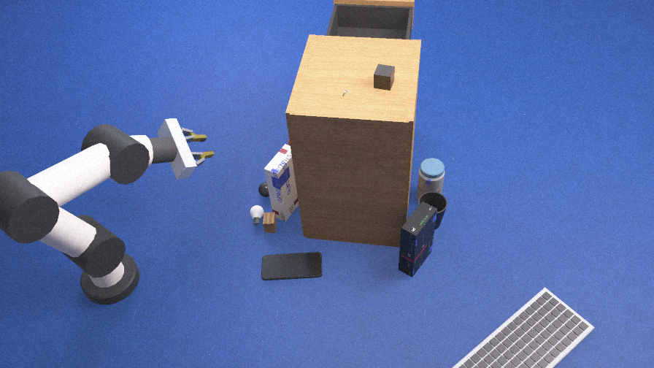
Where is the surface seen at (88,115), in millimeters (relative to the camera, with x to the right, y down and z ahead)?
(-734, -210, 1833)

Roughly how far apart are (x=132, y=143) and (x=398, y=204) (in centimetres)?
59.3

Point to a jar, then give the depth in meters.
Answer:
[431,177], 1.440 meters

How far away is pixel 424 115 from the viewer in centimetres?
175.0

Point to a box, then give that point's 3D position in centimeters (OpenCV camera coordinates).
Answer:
[417,239], at (19.4, 11.8, 127.9)

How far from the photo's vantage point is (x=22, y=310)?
1386mm

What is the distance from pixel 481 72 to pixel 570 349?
93.5 centimetres

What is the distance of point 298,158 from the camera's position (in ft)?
4.144

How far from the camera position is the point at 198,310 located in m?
1.360

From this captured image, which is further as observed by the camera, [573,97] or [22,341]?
[573,97]

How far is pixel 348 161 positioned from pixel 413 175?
39.8 cm

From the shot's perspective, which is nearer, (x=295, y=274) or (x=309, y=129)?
(x=309, y=129)

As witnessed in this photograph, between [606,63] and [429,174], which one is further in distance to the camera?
[606,63]

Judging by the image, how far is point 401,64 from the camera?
1254 millimetres

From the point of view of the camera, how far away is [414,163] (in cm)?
162.3

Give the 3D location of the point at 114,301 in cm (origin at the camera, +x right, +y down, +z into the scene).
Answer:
(-49.1, 27.3, 137.7)

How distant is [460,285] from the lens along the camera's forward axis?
136.6cm

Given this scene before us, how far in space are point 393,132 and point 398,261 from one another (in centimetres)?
35.2

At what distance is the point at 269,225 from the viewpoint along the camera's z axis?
57.95 inches

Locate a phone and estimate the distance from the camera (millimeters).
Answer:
[291,266], 1416 millimeters

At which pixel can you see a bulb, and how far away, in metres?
(256, 214), 1.500 metres
